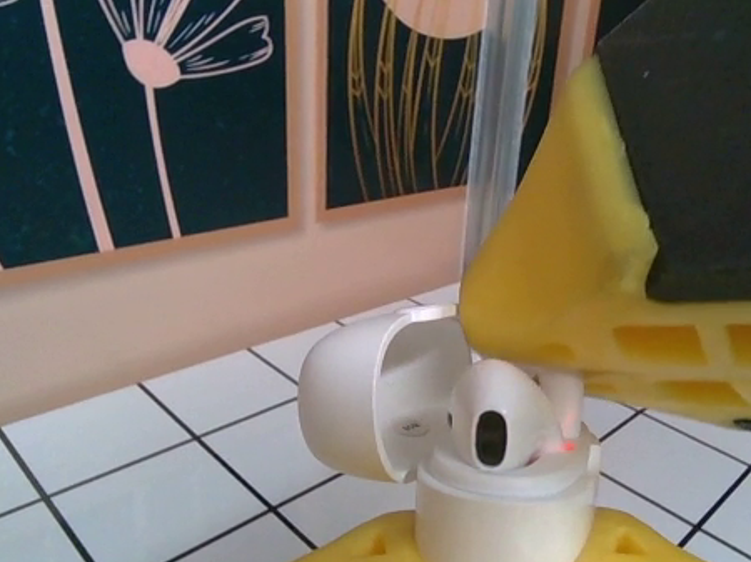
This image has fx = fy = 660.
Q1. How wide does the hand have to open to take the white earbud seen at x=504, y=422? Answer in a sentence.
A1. Measured across, the white earbud seen at x=504, y=422 comes to 0.013 m.

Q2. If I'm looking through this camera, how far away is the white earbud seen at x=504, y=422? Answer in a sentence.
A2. The depth of the white earbud seen at x=504, y=422 is 0.074 m.

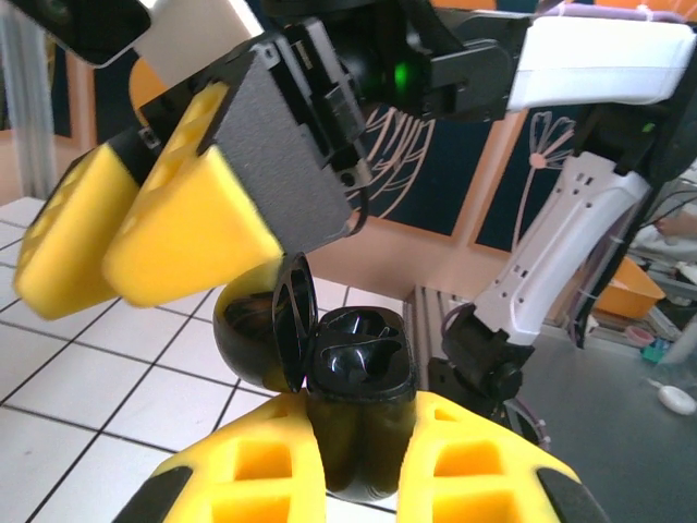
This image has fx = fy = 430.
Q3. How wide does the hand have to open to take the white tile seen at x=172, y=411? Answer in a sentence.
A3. Measured across, the white tile seen at x=172, y=411 comes to 0.094 m.

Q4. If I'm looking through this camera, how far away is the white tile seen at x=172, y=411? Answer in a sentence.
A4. The depth of the white tile seen at x=172, y=411 is 0.450 m.

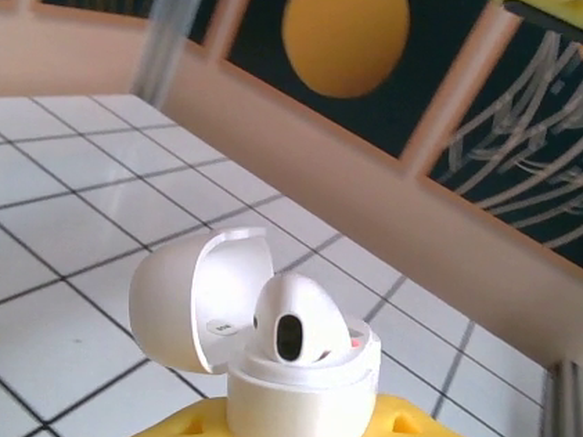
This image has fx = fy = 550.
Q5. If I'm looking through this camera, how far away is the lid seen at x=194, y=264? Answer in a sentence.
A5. The depth of the lid seen at x=194, y=264 is 0.077 m.

